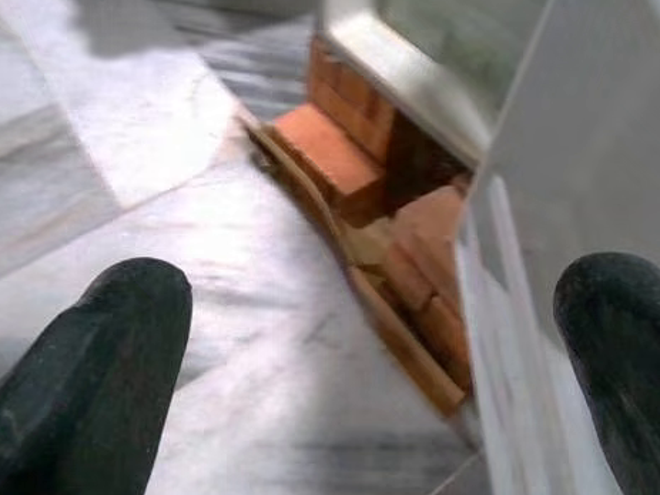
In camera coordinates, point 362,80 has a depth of 0.857 meters.
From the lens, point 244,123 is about 0.989 meters away.
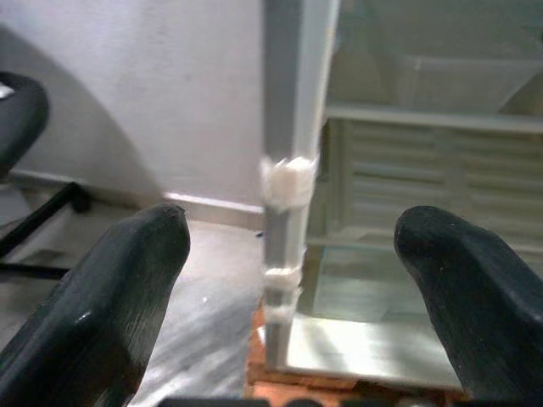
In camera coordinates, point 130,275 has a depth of 0.065 meters.
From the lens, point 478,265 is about 0.068 meters away.
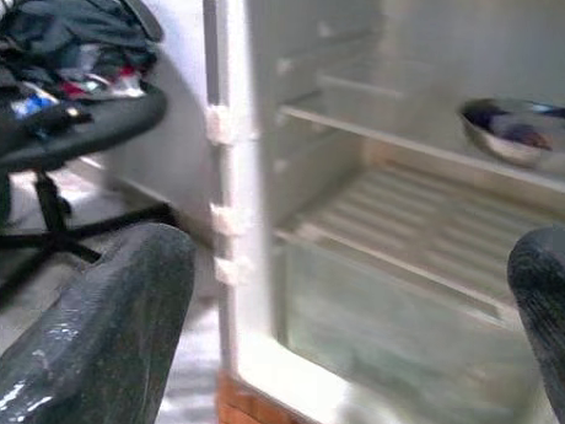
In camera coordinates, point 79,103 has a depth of 1.010 meters.
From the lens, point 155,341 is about 0.081 meters away.
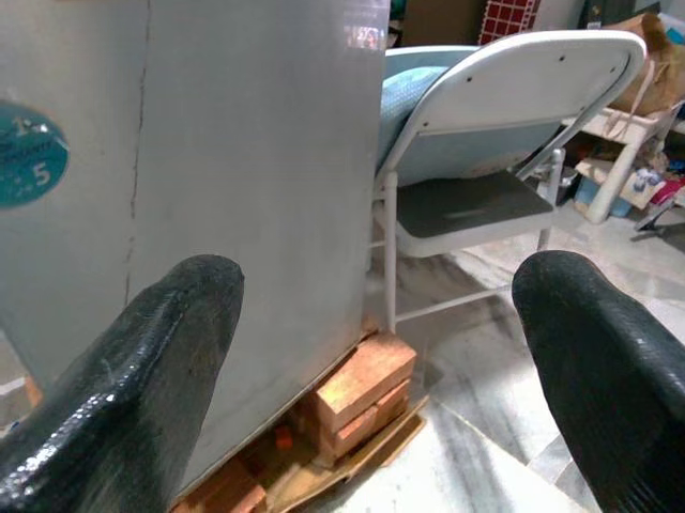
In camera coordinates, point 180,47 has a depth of 0.324 meters.
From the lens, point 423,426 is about 0.904 meters away.
